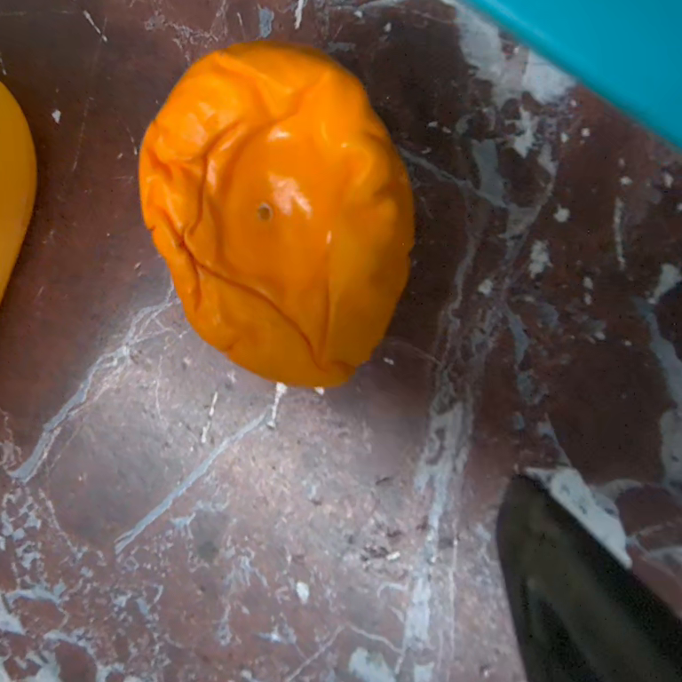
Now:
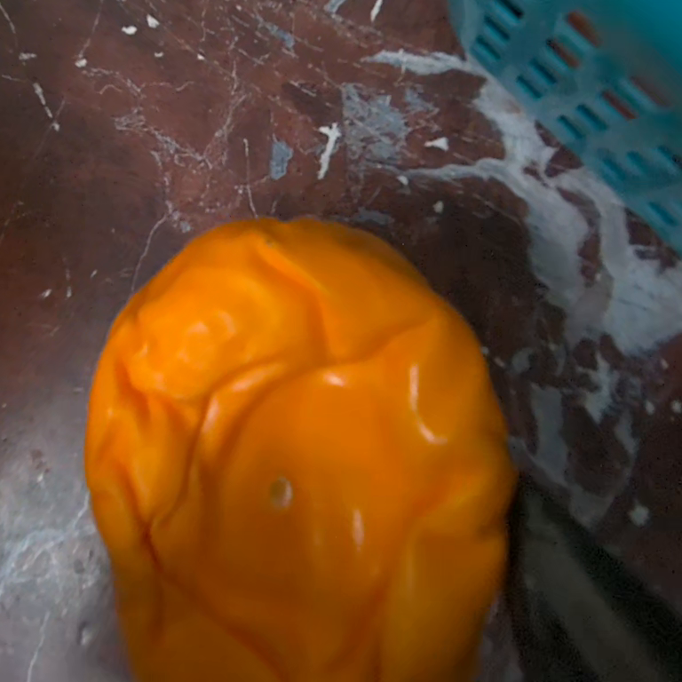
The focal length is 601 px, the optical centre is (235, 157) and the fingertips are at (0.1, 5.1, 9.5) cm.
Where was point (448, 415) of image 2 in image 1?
[343, 129]
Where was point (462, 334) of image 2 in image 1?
[354, 87]
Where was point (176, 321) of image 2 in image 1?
[176, 116]
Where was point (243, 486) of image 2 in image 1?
[239, 212]
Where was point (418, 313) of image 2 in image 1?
[317, 74]
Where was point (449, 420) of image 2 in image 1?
[344, 132]
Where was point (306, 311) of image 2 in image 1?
[250, 89]
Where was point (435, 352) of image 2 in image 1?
[331, 94]
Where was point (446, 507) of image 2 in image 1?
[354, 186]
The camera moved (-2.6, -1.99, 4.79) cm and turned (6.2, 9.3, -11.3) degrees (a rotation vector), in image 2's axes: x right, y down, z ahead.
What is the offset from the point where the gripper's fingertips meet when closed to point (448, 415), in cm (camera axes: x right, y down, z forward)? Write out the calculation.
Same point in image 1: (343, 129)
Lens distortion: small, but non-square pixels can throw off triangulation
Estimated depth: about 7.8 cm
Right of the camera: about 2.8 cm
Down from the camera: about 3.1 cm
From the fingertips = (right, down, depth) - fingertips = (2.8, 3.1, 7.8) - (0.1, 5.1, 9.5) = (2.7, -2.0, -1.7) cm
Is that point where the fingertips would close? no
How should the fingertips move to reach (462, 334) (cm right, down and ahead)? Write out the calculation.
Same point in image 1: (354, 87)
Lens distortion: small
With the camera's turn undone = (354, 87) rotated by (-6.2, -9.3, 11.3) degrees = (260, 167)
Shift in x = 260 - 462 = -202 px
Pixels from centre = 260 - 235 = 25 px
Depth = (focal length * move right - pixels from centre * move ahead) / shift = (601 * (-2.6) - 25 * 4.79) / (-202) = (-1562.6 - 119.75) / (-202) = -1682.35 / (-202) = 8.3 cm
Right of the camera: about 3.1 cm
Down from the camera: about 2.3 cm
From the fingertips = (right, down, depth) - fingertips = (3.1, 2.3, 8.3) - (0.1, 5.1, 9.5) = (3.0, -2.8, -1.2) cm
Is that point where the fingertips would close? no
